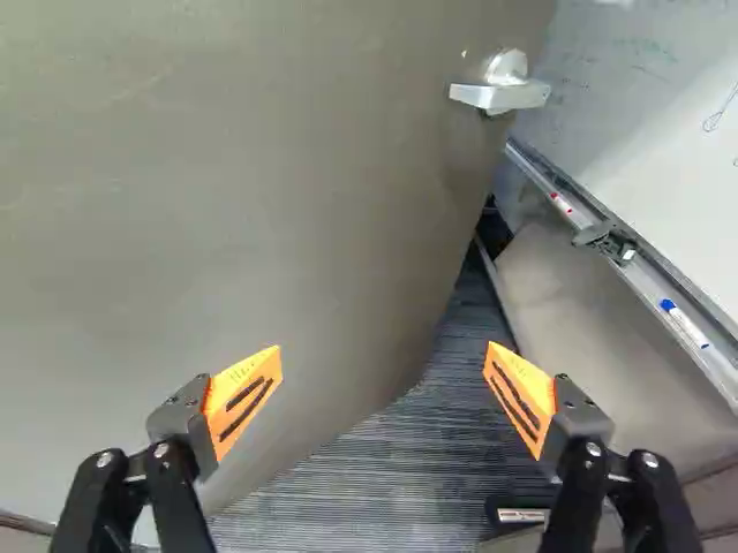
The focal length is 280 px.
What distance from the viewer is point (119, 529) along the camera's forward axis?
3.58 inches

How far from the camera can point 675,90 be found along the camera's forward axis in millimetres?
600

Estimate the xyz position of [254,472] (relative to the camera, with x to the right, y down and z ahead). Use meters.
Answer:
(-0.353, 0.529, 0.772)

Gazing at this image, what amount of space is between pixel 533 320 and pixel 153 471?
1445 millimetres

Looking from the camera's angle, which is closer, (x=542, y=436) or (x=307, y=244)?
(x=542, y=436)

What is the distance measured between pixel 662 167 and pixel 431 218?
594 millimetres

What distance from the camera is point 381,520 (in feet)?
2.656

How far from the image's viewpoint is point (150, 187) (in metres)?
0.261

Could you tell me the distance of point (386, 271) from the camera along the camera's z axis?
22.39 inches

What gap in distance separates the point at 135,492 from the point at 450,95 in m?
0.504

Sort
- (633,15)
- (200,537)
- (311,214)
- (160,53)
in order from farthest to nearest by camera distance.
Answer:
(633,15) → (311,214) → (160,53) → (200,537)

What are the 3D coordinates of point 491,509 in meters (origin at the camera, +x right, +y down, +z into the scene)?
(0.338, 0.669, 0.810)

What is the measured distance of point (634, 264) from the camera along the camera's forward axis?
67.0 cm

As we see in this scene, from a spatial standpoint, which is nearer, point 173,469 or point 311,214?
point 173,469

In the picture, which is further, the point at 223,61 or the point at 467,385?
the point at 467,385

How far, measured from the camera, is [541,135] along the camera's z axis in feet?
3.772

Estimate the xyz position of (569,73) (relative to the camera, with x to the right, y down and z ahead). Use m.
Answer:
(0.689, -0.774, 0.976)

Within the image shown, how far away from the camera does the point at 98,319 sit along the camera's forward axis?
30.3 centimetres

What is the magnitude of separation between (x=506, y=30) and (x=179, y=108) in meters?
0.447

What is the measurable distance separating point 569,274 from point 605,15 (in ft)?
2.757

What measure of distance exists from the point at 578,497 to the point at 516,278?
5.115 feet

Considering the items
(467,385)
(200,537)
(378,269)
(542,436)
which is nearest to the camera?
(200,537)

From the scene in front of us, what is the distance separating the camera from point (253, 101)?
268 mm
